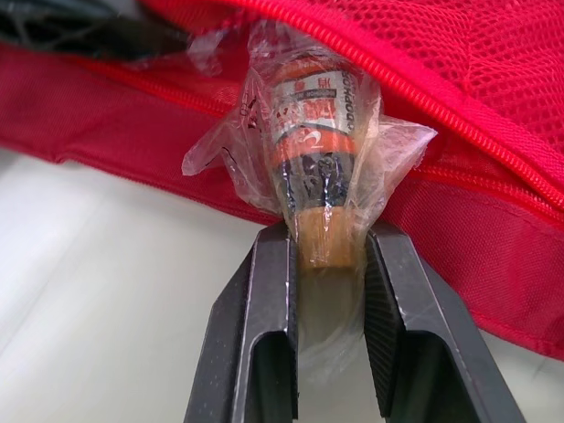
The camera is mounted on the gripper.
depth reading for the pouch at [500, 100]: 95 millimeters.
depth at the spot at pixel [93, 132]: 114 millimeters.
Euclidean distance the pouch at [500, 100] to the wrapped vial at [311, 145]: 56 millimeters.
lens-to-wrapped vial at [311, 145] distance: 82 millimeters.
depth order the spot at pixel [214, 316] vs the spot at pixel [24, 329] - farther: The spot at pixel [24, 329].
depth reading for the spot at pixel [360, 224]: 77 millimeters.
